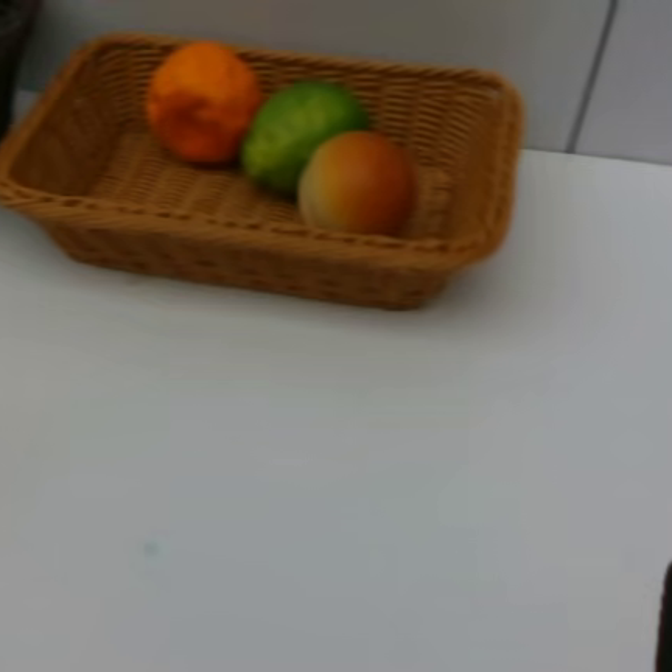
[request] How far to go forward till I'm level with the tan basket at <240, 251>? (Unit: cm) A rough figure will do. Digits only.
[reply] 41
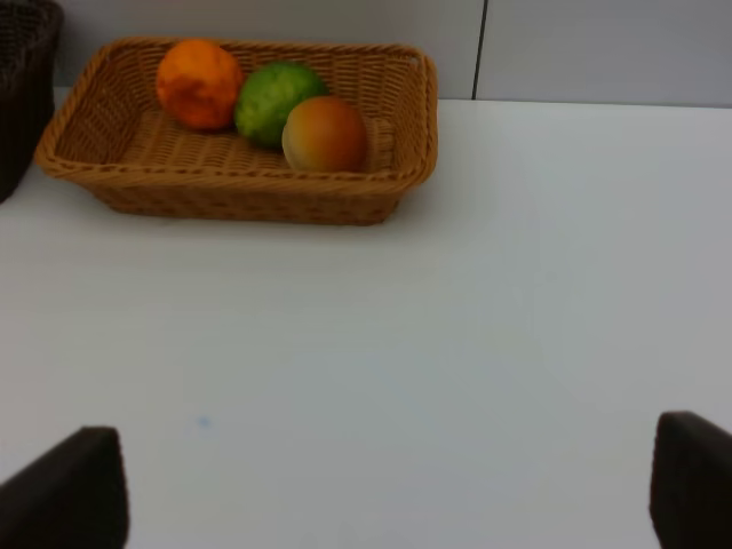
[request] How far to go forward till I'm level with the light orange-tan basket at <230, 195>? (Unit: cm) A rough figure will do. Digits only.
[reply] 41
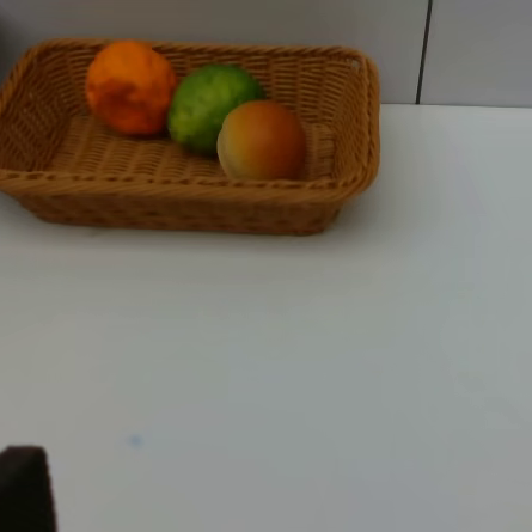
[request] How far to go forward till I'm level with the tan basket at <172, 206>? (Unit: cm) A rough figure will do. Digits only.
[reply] 41
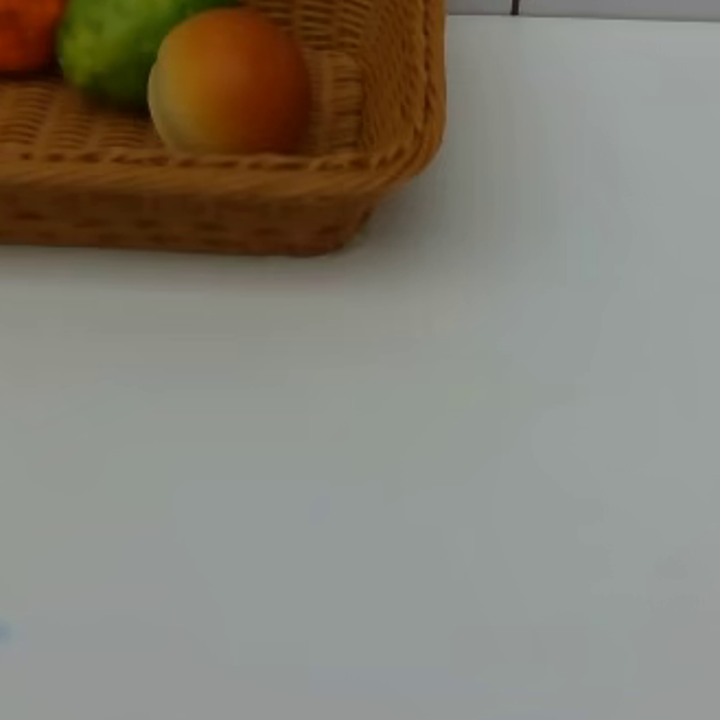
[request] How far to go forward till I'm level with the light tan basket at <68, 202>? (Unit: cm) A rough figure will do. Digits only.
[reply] 41
